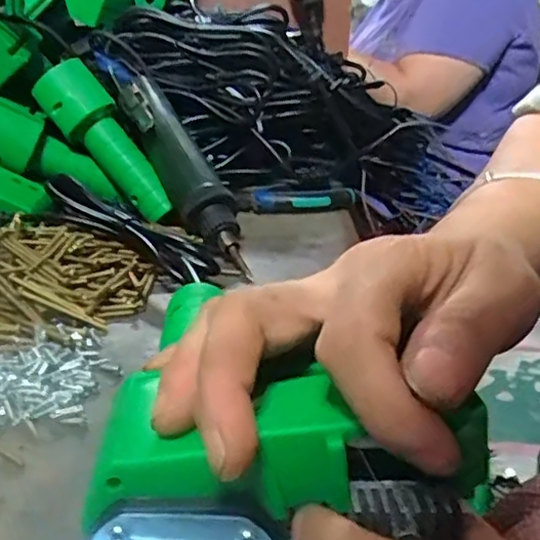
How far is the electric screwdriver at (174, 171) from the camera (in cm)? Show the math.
Opposite edges: (112, 69), (251, 276)
Real size parallel to the image plane: about 20.3 cm
Size in the image = sqrt((251 - 112)^2 + (276 - 69)^2) = 249 px
Focal length: about 640 px
Distance = focal length * real size / size in the image = 640 * 20.3 / 249 = 52.2 cm
